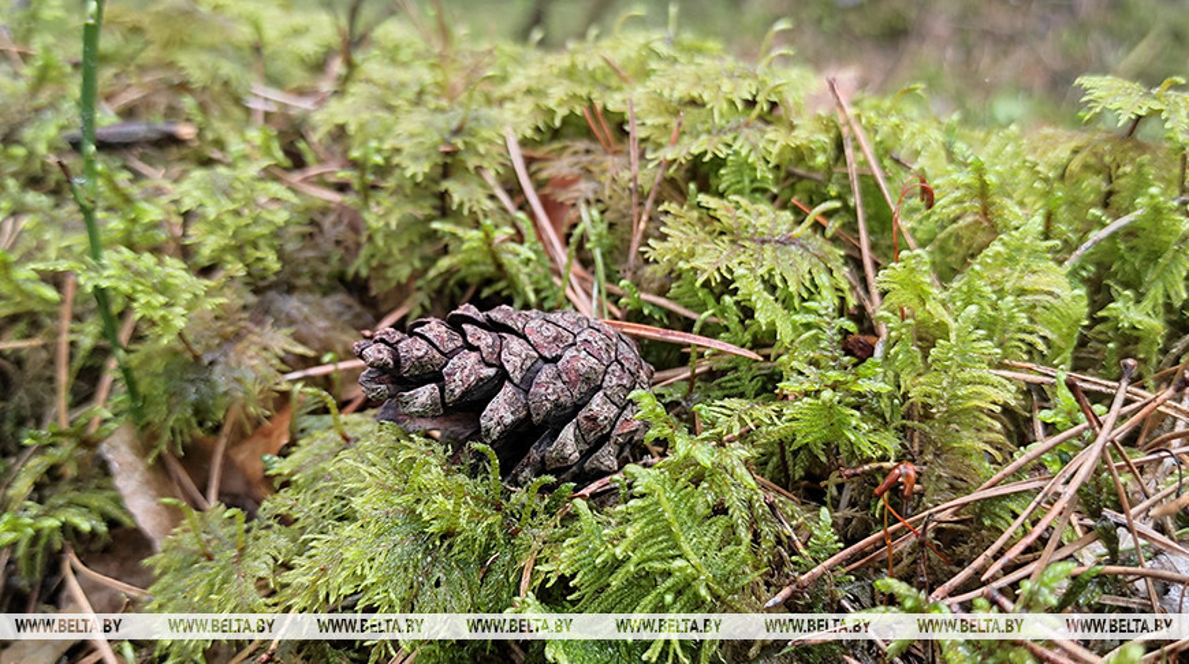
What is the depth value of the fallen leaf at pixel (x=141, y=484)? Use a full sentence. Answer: Relative to the camera, the fallen leaf at pixel (x=141, y=484) sits at a depth of 13.2 cm.
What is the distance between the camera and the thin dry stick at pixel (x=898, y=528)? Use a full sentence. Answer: The distance from the camera to the thin dry stick at pixel (x=898, y=528) comes out to 10.8 cm.
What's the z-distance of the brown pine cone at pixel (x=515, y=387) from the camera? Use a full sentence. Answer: Relative to the camera, the brown pine cone at pixel (x=515, y=387) sits at a depth of 11.4 cm.
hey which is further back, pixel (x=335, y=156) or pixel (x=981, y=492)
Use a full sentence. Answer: Seen from the camera, of pixel (x=335, y=156) and pixel (x=981, y=492) the further one is pixel (x=335, y=156).
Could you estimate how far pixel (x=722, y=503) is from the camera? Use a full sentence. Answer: The range from the camera to pixel (x=722, y=503) is 10.8 cm.
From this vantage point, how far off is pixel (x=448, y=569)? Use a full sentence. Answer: The distance from the camera to pixel (x=448, y=569) is 10.8 cm.
